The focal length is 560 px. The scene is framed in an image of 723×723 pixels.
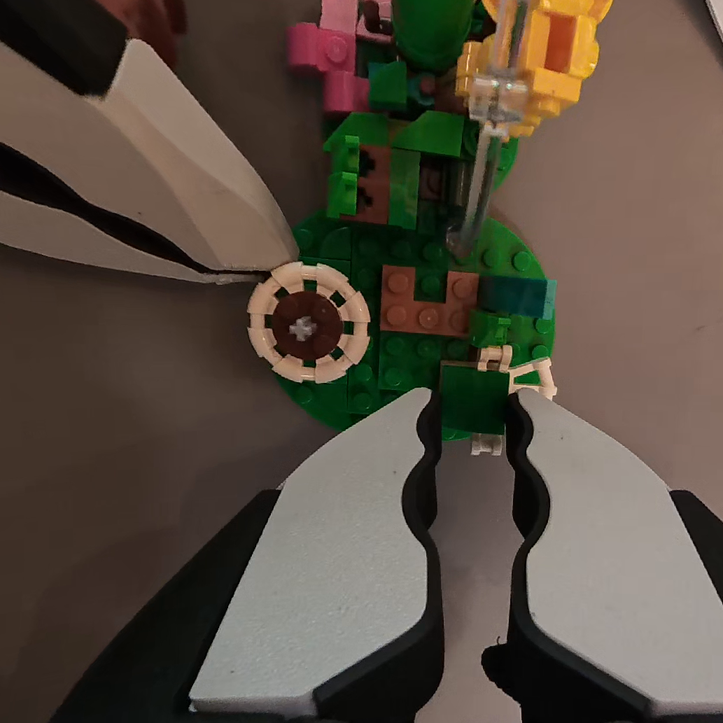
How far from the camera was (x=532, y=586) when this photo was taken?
0.070 meters

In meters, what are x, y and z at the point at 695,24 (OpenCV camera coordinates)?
(0.086, -0.084, 0.139)

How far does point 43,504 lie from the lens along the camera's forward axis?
17.8 centimetres

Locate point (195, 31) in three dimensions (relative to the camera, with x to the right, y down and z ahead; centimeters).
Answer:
(-3.4, -7.4, 15.3)

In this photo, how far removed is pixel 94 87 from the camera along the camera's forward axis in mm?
100

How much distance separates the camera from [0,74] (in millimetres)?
100

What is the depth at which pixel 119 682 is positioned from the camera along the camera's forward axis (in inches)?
2.70

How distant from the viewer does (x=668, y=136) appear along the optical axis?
143 millimetres

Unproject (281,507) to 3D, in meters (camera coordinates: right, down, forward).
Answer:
(-0.011, 0.025, 0.093)

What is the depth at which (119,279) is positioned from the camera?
0.541 feet

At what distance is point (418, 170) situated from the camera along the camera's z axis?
137 mm

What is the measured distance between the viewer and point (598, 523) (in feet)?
0.259
